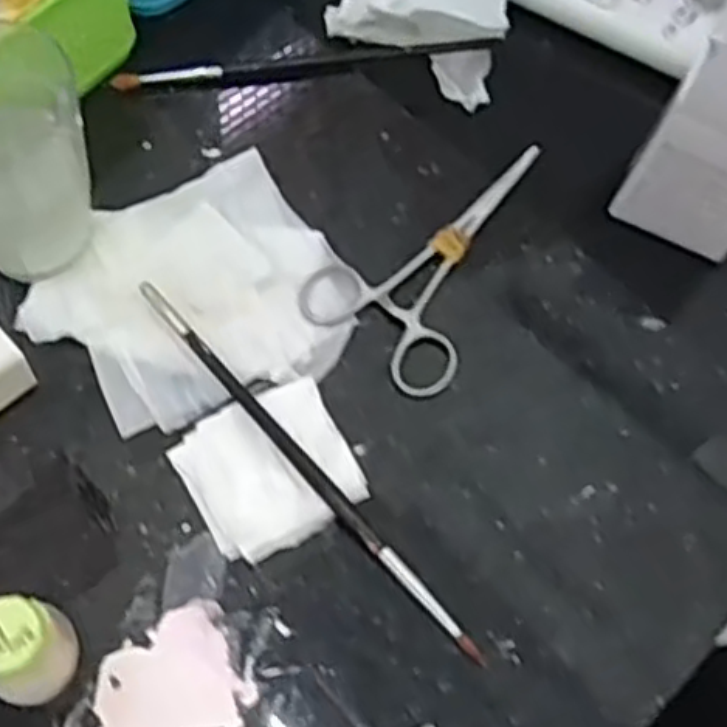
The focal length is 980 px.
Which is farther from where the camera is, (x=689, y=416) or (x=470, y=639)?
(x=689, y=416)

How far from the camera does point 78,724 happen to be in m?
0.33

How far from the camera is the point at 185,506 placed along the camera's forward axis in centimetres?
36.6

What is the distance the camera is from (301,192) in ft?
1.42

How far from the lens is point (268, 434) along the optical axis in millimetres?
375

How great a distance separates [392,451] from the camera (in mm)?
384

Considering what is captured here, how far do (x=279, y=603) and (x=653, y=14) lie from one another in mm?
337

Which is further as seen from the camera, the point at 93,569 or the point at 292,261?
the point at 292,261

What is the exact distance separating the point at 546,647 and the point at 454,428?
0.282ft

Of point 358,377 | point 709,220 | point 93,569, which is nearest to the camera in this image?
point 93,569

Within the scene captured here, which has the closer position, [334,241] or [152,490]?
[152,490]

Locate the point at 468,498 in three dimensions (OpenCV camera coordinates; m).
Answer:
(0.039, 0.051, 0.382)

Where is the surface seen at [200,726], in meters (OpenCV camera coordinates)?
(-0.057, 0.125, 0.337)

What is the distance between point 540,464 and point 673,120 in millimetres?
148

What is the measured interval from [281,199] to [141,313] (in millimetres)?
82

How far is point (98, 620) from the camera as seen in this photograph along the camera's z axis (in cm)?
34.7

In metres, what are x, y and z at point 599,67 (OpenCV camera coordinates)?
(0.115, -0.148, 0.501)

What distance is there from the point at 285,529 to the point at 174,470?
1.90 inches

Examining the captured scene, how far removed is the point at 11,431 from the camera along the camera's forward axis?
37.2 centimetres

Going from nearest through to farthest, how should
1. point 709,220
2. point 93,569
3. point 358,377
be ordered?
1. point 93,569
2. point 358,377
3. point 709,220

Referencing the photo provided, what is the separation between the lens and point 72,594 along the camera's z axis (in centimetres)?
35.0

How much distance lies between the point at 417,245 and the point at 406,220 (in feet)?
0.05

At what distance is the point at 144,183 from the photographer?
16.75 inches
